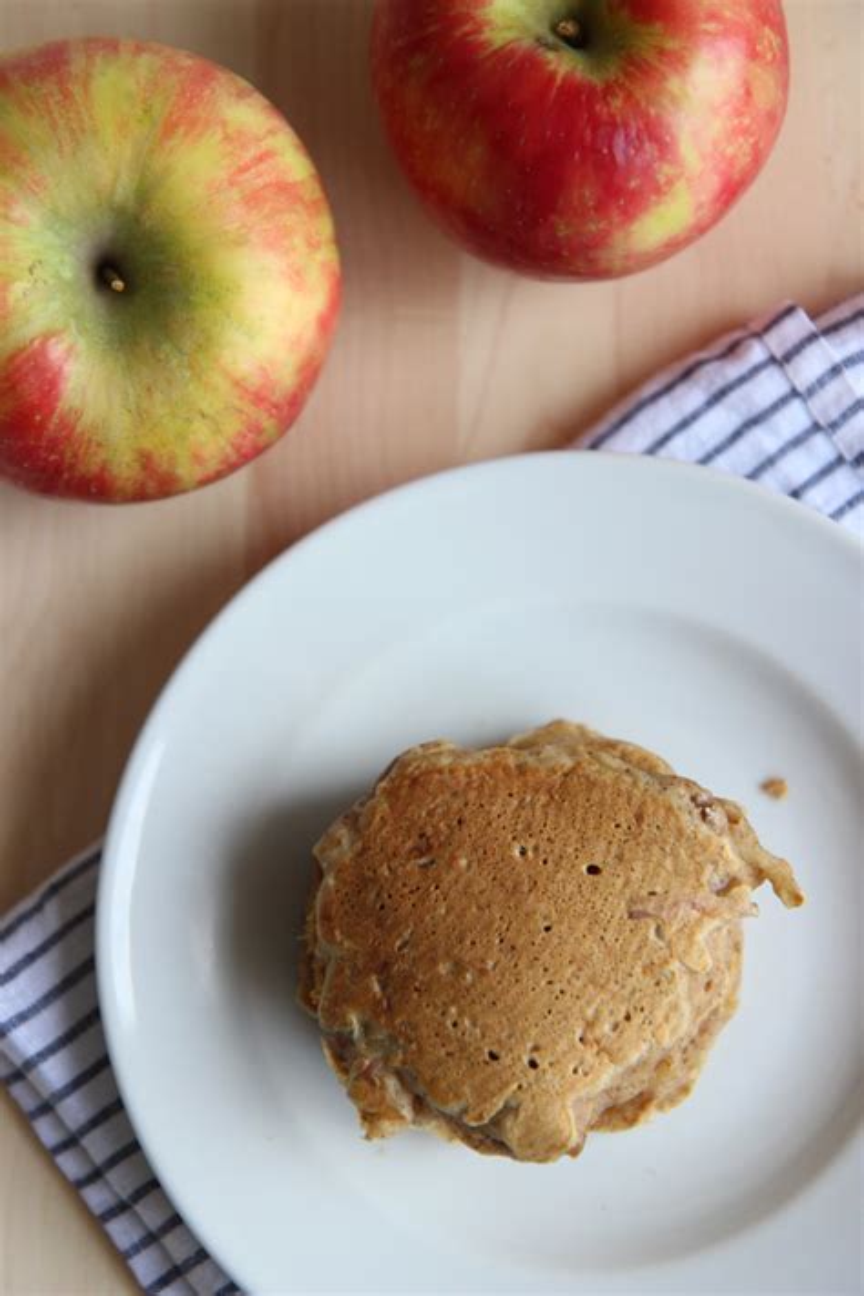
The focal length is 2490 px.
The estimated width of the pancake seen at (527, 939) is 9.8 cm.
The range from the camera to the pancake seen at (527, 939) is 51.1 cm.
